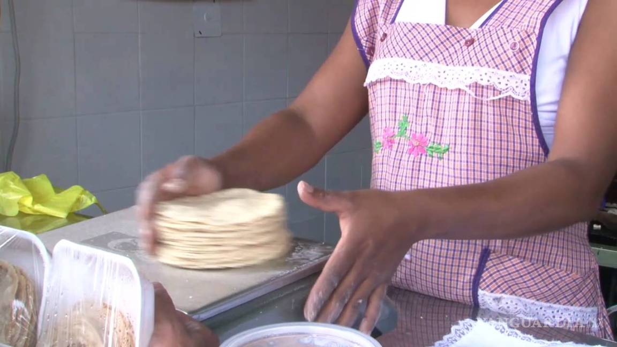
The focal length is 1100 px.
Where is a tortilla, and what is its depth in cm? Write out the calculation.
Position in the image: (222, 229)
Edge pixels: (158, 234), (286, 225)
Size in pixels = √((286 − 158)² + (234 − 225)²) = 128 px
Physical size ≈ 14.0 cm
Depth = focal length × physical size / size in pixels = 1100 × 14.0 / 128 = 120.3 cm
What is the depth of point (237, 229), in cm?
118.2
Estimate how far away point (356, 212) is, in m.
0.968
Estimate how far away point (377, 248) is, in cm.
98.3
